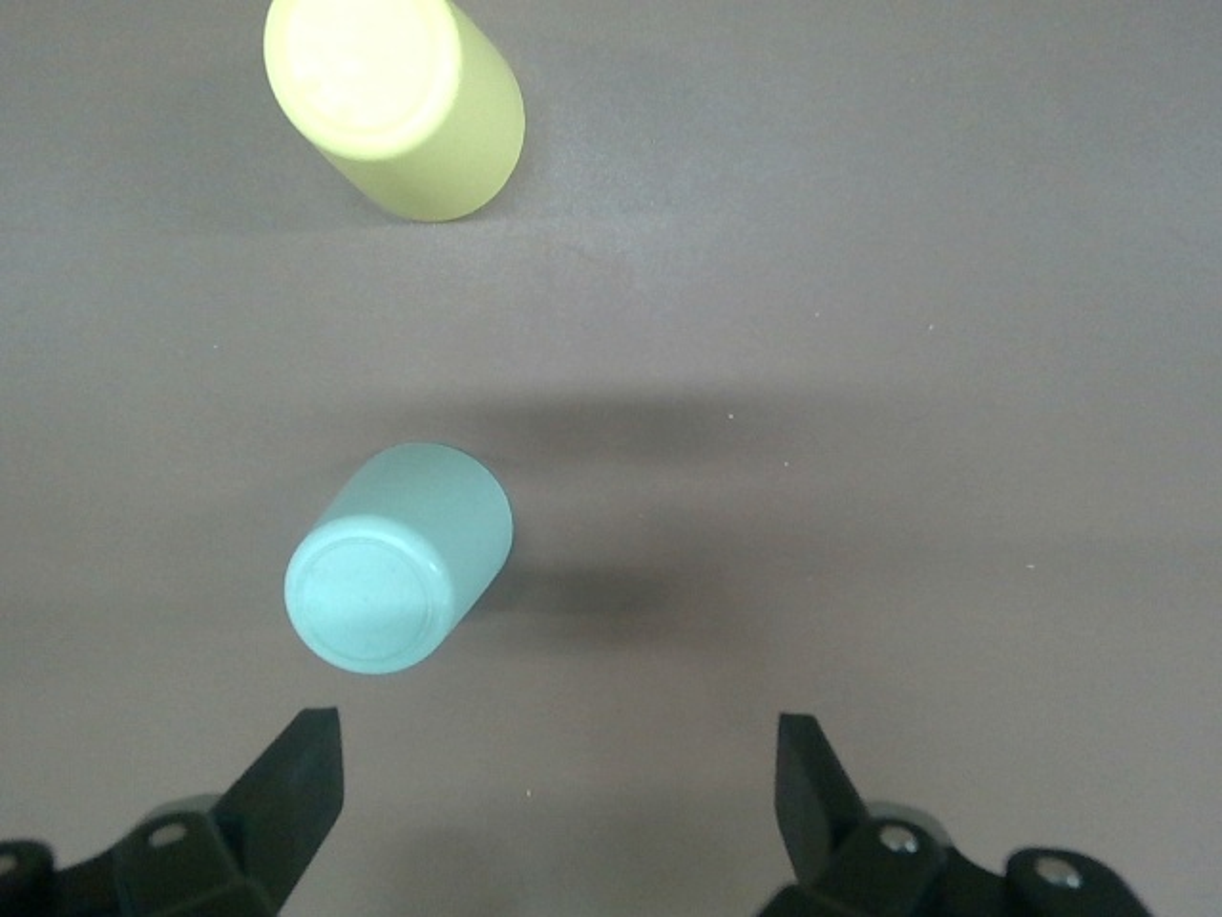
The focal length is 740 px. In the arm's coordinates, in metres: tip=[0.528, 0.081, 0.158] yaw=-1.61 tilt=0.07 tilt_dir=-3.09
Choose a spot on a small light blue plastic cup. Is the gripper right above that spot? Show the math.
Small light blue plastic cup: pixel (409, 543)
Spot straight below the gripper: (585, 530)
Offset right in the picture: about -0.054 m
Offset up in the picture: about 0.020 m
Picture right, in the arm's axes = (cos(yaw), sin(yaw)) = (cos(-1.61), sin(-1.61)) = (-0.039, -0.999)
Picture up, in the arm's axes = (-sin(yaw), cos(yaw)) = (0.999, -0.039)
Move = offset right * picture right + offset up * picture up = -0.054 * (-0.039, -0.999) + 0.020 * (0.999, -0.039) = (0.022, 0.053) m
Goal = tip + move = (0.528, 0.081) + (0.022, 0.053) = (0.550, 0.134) m
Distance to move = sqrt(0.022^2 + 0.053^2) = 0.057 m
Lined up (within 0.02 m)? 0.057 >= 0.02, so no
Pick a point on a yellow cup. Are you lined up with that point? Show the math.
Yellow cup: pixel (396, 86)
Spot straight below the gripper: (585, 530)
Offset right in the picture: about -0.048 m
Offset up in the picture: about 0.155 m
Picture right, in the arm's axes = (cos(yaw), sin(yaw)) = (cos(-1.61), sin(-1.61)) = (-0.039, -0.999)
Picture up, in the arm's axes = (-sin(yaw), cos(yaw)) = (0.999, -0.039)
Move = offset right * picture right + offset up * picture up = -0.048 * (-0.039, -0.999) + 0.155 * (0.999, -0.039) = (0.157, 0.042) m
Goal = tip + move = (0.528, 0.081) + (0.157, 0.042) = (0.685, 0.123) m
Distance to move = sqrt(0.157^2 + 0.042^2) = 0.163 m
Lined up (within 0.02 m)? 0.163 >= 0.02, so no
